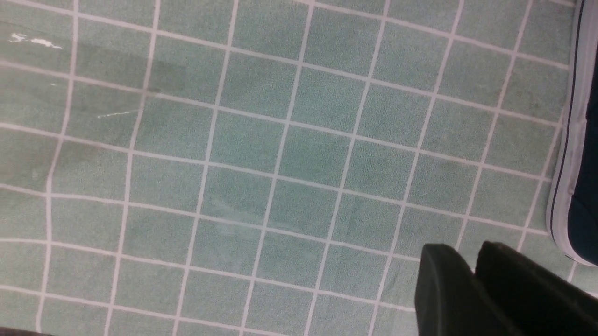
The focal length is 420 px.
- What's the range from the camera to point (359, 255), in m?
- 0.317m
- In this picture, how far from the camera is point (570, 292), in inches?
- 3.7in
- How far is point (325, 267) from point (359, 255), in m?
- 0.027m
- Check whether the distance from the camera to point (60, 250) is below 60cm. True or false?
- True
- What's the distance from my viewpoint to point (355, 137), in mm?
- 300mm
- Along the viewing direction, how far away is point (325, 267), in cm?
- 31.7cm
